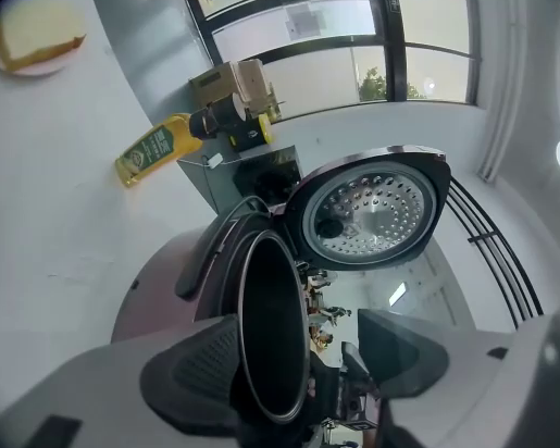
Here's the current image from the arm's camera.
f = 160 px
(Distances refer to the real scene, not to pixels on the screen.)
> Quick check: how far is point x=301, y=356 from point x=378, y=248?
The distance is about 10.1 inches.
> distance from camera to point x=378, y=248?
Estimated at 11.8 inches.
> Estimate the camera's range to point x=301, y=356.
It's roughly 9.3 inches from the lens.
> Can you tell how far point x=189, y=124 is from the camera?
About 6.3 inches.
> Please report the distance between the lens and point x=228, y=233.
Roughly 6.2 inches from the viewpoint.
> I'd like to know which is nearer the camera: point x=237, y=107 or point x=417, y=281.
Point x=237, y=107 is the nearer one.
